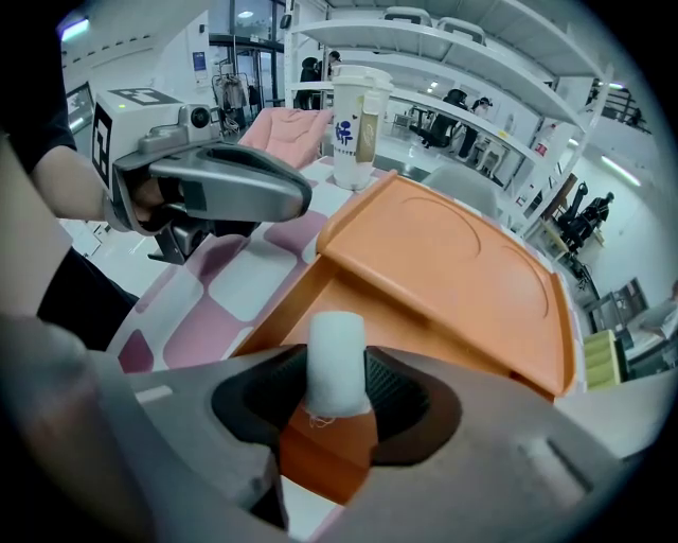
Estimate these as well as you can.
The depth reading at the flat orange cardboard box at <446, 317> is eight centimetres.
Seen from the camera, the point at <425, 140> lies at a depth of one hundred ninety centimetres.
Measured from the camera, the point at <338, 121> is nineteen centimetres away.
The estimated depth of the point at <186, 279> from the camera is fifteen centimetres.
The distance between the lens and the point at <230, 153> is ten centimetres.
